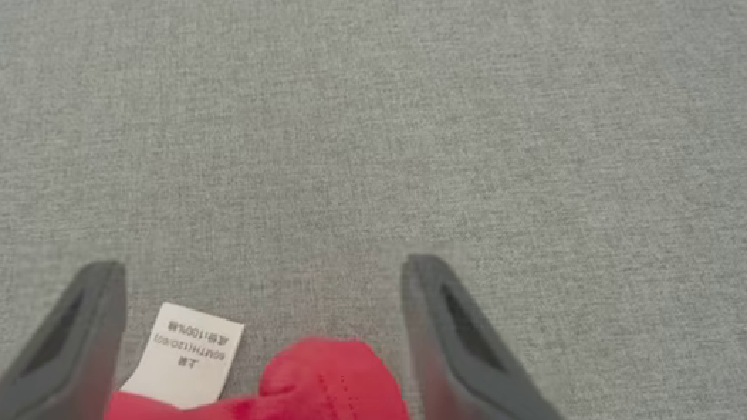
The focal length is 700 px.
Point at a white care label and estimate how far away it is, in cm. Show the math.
Location: (183, 355)
Endpoints: (144, 344), (229, 372)
Size in pixels = √((229 - 144)² + (372 - 344)²) = 89 px
Actual size ≈ 2.6 cm
Distance from the camera = focal length · actual size / size in pixels = 700 · 2.6 / 89 = 20.4 cm
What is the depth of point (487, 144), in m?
0.234
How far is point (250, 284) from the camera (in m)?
0.210
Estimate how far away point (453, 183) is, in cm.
22.7
